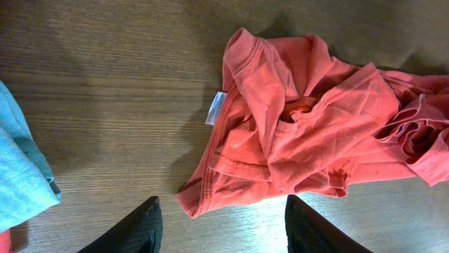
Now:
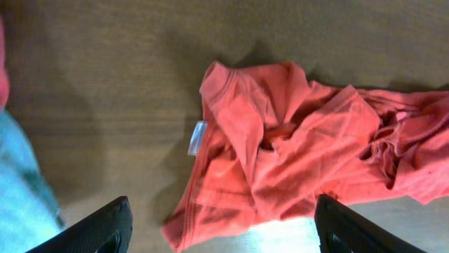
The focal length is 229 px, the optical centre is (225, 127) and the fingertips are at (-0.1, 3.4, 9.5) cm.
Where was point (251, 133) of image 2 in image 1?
[272, 103]
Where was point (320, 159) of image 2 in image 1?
[336, 135]
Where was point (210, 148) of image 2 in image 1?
[229, 118]
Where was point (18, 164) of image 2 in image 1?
[8, 127]
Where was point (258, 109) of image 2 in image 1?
[281, 80]
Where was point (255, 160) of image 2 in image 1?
[274, 132]
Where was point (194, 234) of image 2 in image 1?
[210, 203]
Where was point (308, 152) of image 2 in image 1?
[325, 127]
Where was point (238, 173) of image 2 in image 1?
[255, 144]
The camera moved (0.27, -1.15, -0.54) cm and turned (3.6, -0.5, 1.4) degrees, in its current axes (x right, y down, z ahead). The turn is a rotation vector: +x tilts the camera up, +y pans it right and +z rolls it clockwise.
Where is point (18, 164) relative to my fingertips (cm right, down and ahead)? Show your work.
In image 1: (8, 127)
Lens distortion: small
With the camera's turn undone = (8, 127) rotated by (-3.6, 0.5, -1.4) degrees = (11, 147)
Parallax in y = 147 − 164 = -17 px
Pixels from centre = 147 − 127 = 20 px
Depth = (focal length × move down − pixels from centre × move ahead) ÷ parallax = (229 × (-1.15) − 20 × (-0.54)) ÷ (-17) = (-263.35 − (-10.8)) ÷ (-17) = -252.55 ÷ (-17) = 14.9 cm
Right of the camera ≈ -13.7 cm
Down from the camera ≈ 2.5 cm
Offset = (right, down, depth) − fingertips = (-13.7, 2.5, 14.9) − (-0.1, 3.4, 9.5) = (-13.6, -0.9, 5.4) cm
If I closed now, would that point be between the fingertips? no
